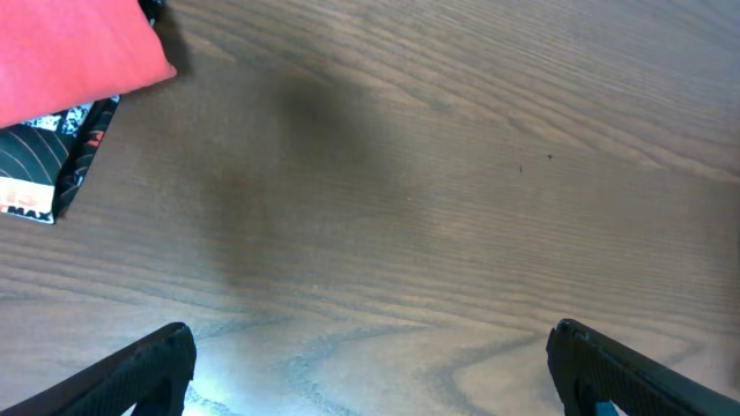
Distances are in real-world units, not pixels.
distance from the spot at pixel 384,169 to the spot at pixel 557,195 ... 6.8in.
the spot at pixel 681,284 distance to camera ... 15.0in.
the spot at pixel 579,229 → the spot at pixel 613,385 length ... 12.6in.
